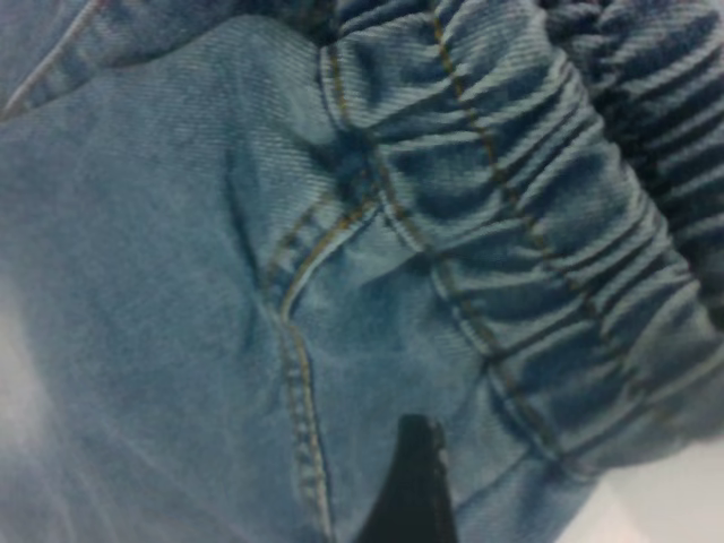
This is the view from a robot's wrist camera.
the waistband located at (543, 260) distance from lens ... 12.5 cm.
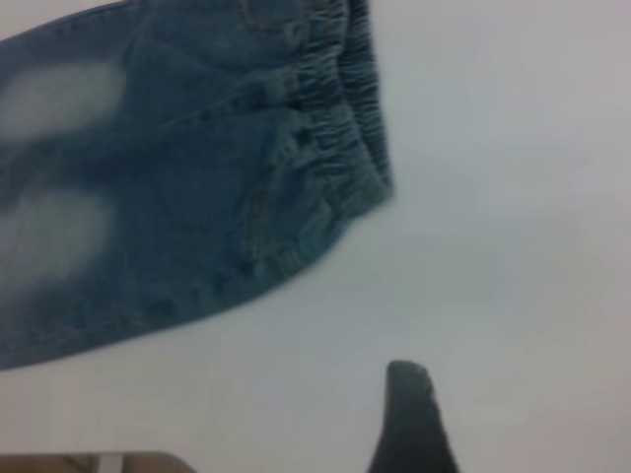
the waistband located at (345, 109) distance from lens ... 50.6 cm.
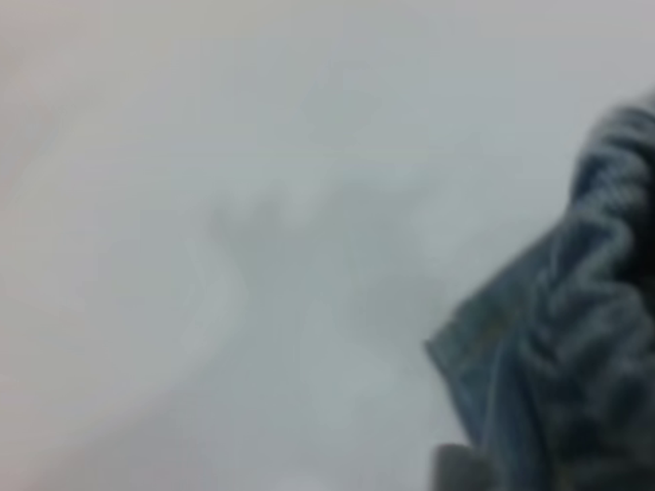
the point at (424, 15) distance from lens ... 36.6 cm.
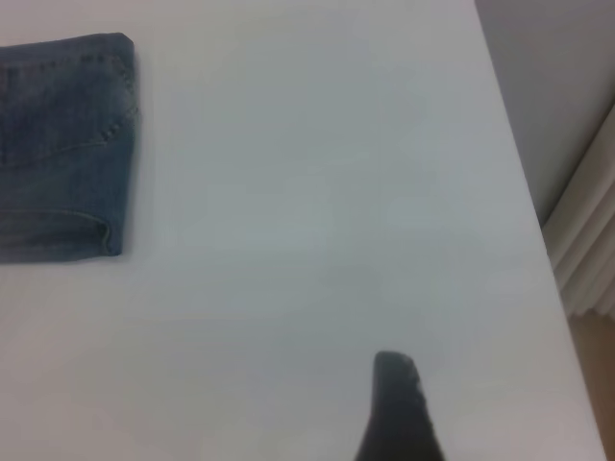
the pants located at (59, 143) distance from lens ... 53.3 cm.
